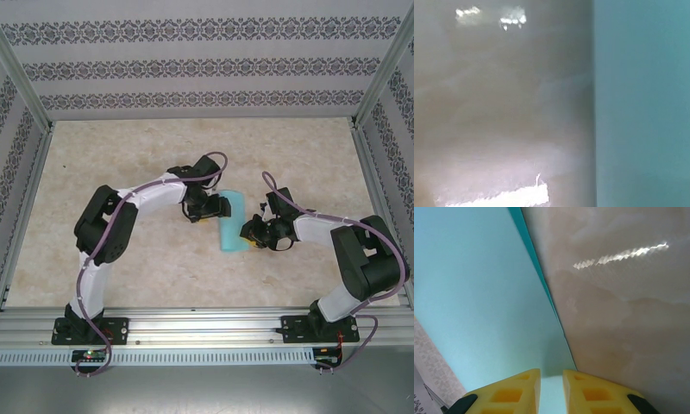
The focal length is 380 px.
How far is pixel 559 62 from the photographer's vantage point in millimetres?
103

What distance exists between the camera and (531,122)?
0.344ft

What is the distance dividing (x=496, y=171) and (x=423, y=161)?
20 mm

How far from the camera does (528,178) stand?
0.109m

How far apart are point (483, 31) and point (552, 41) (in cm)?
1.8

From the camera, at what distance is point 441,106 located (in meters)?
0.095

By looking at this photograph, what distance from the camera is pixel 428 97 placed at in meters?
0.093

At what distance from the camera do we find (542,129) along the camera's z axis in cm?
10.7

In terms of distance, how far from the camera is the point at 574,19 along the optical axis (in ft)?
0.334

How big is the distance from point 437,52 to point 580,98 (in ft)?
0.131

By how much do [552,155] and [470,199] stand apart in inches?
1.02

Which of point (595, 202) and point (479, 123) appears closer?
point (479, 123)

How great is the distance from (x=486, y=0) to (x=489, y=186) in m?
0.049

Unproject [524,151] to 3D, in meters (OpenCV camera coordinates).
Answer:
(-0.008, 0.013, 0.106)

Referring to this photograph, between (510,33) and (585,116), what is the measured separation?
0.032 m

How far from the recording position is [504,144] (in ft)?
0.340

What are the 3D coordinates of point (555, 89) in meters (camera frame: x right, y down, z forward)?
(0.001, -0.004, 0.105)

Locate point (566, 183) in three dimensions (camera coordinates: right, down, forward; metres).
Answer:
(0.004, 0.024, 0.115)

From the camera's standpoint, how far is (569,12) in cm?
10.1
